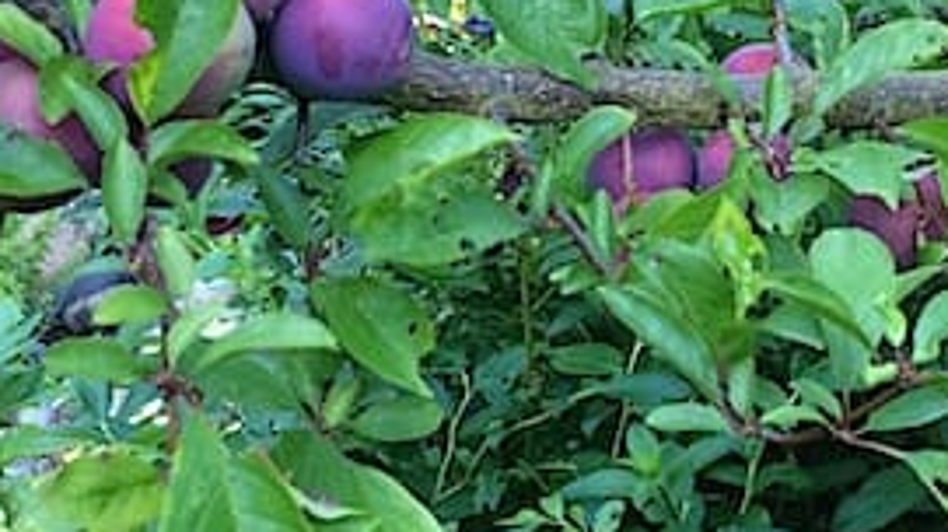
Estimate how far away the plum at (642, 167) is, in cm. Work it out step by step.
Endpoints: (588, 179), (694, 150)
Actual size ~ 5.3 cm
Size in pixels = sqrt((694 - 588)**2 + (179 - 150)**2) = 110 px
Focal length ~ 1650 px
Distance = focal length * actual size / size in pixels = 1650 * 5.3 / 110 = 79.5 cm
